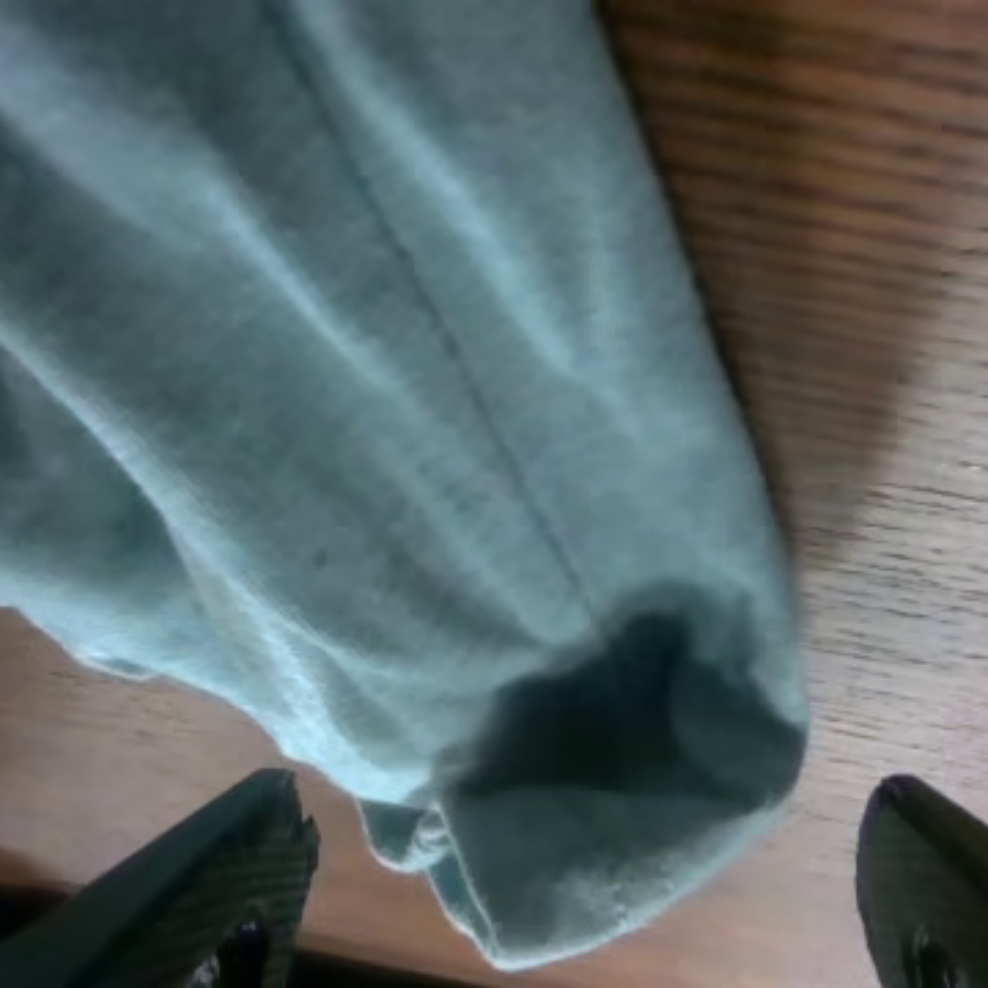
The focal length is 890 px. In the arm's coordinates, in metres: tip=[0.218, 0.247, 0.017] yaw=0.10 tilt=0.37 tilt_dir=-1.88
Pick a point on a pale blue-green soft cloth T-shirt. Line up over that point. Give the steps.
Pale blue-green soft cloth T-shirt: pixel (215, 369)
Going straight down, the gripper lands at: (595, 730)
Offset right in the picture ≈ -0.030 m
Offset up in the picture ≈ 0.049 m
Picture right, in the arm's axes = (cos(yaw), sin(yaw)) = (cos(0.10), sin(0.10)) = (0.995, 0.100)
Picture up, in the arm's axes = (-sin(yaw), cos(yaw)) = (-0.100, 0.995)
Move = offset right × picture right + offset up × picture up = -0.030 × (0.995, 0.100) + 0.049 × (-0.100, 0.995) = (-0.035, 0.046) m
New position = tip + move = (0.218, 0.247) + (-0.035, 0.046) = (0.183, 0.293) m
Length of the move = √((-0.035)² + 0.046²) = 0.058 m
Lined up to begin with (within 0.02 m)? 0.058 ≥ 0.02, so no
